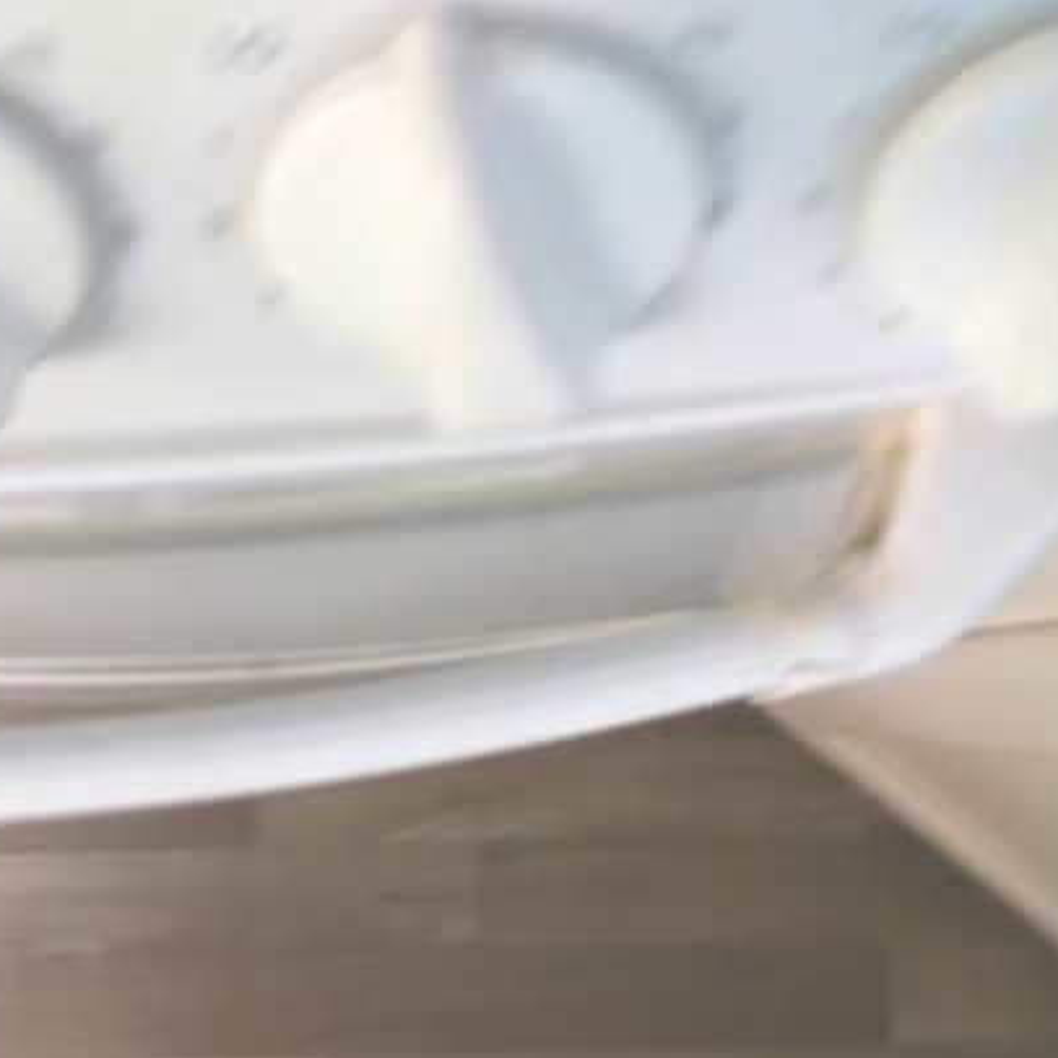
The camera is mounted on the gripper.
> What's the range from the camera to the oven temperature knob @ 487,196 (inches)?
6 in.
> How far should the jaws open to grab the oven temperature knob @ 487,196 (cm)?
4 cm.
